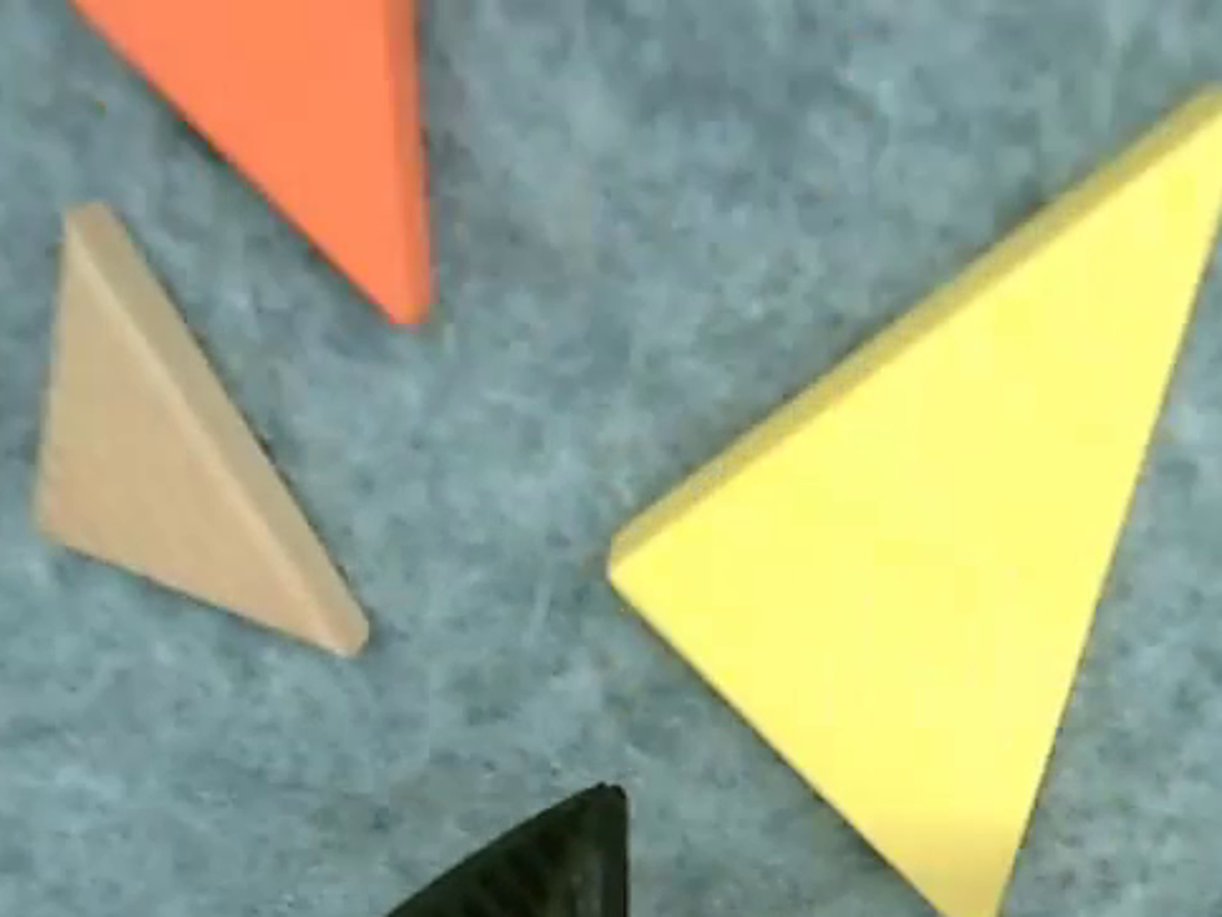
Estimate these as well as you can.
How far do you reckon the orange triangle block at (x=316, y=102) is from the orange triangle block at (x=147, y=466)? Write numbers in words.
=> Four centimetres.
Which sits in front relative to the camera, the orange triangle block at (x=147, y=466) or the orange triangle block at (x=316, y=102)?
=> The orange triangle block at (x=316, y=102).
